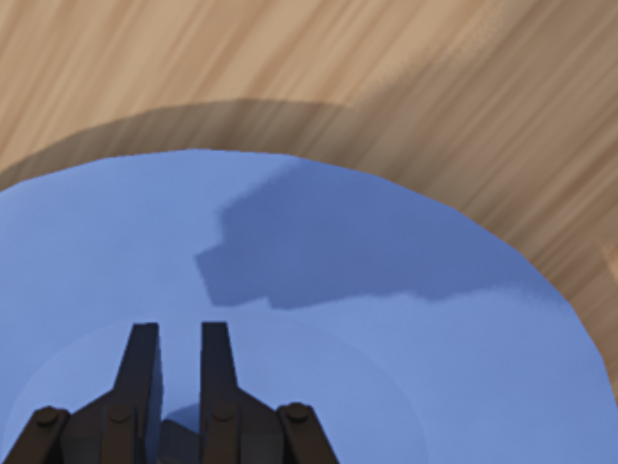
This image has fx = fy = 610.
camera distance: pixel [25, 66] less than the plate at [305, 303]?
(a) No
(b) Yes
(b)

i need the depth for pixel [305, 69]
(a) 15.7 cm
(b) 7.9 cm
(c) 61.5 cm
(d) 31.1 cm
(a)

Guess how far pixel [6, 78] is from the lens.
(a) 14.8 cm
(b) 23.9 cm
(a)

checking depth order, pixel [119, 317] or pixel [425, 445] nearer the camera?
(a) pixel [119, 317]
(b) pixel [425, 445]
(a)

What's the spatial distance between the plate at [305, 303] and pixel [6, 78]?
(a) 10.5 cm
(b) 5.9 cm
(a)

